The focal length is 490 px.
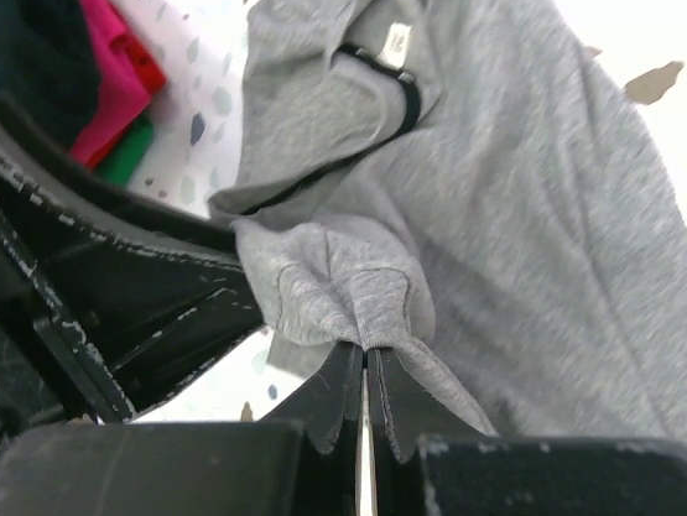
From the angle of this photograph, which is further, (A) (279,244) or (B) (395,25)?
(B) (395,25)

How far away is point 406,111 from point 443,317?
10.1cm

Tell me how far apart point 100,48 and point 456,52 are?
224 mm

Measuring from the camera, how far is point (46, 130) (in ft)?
0.92

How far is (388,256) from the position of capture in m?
0.15

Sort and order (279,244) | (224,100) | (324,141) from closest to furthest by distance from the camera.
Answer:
(279,244), (324,141), (224,100)

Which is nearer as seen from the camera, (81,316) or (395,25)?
(81,316)

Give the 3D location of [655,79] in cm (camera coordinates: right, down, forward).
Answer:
(13.7, -7.8, 20.8)

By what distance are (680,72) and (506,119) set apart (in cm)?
7.4

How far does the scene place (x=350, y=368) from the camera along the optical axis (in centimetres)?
10.5

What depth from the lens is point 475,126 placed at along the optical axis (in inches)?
8.77

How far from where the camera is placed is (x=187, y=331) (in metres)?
0.17

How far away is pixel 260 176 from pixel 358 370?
0.755 ft

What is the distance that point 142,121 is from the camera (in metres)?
0.35

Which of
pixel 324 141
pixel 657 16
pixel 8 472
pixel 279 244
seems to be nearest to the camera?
pixel 8 472

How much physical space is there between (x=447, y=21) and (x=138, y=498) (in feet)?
0.80

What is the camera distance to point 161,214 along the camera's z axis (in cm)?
18.6

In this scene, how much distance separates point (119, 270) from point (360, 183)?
122mm

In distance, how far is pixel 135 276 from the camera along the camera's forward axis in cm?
15.9

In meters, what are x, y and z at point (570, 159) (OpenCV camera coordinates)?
(0.105, -0.046, 0.222)

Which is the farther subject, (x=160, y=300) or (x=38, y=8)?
(x=38, y=8)

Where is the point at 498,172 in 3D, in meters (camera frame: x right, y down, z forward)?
(0.072, -0.040, 0.224)

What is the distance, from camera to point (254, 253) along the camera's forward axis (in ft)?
0.55
